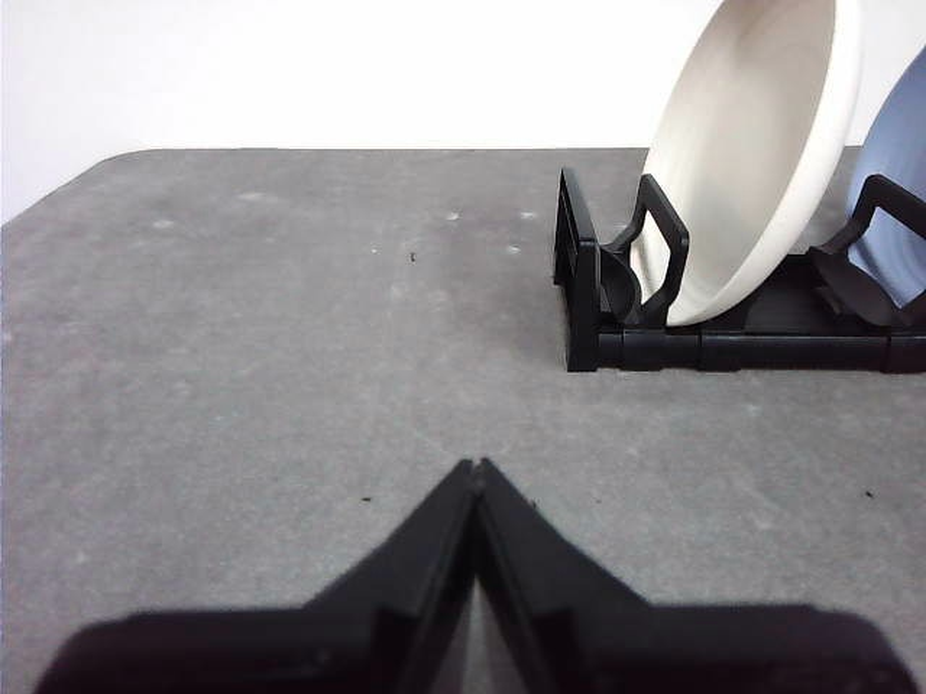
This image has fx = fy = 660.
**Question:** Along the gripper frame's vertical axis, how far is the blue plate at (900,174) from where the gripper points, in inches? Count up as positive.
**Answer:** 1.1

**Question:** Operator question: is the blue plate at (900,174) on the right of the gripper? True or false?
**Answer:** True

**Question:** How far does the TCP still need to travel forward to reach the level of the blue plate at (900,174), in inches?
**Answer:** 12.6

